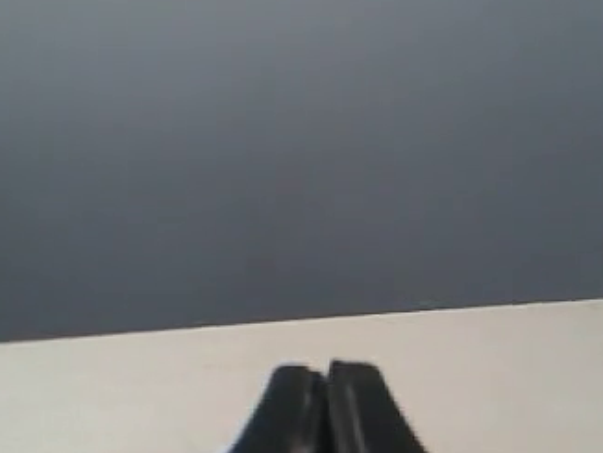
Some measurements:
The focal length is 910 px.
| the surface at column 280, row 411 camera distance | 10.1 cm |
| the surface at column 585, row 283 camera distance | 117.2 cm |
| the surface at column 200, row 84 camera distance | 97.2 cm |
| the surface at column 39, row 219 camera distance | 104.7 cm |
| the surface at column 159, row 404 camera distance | 75.7 cm |
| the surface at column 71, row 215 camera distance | 104.7 cm |
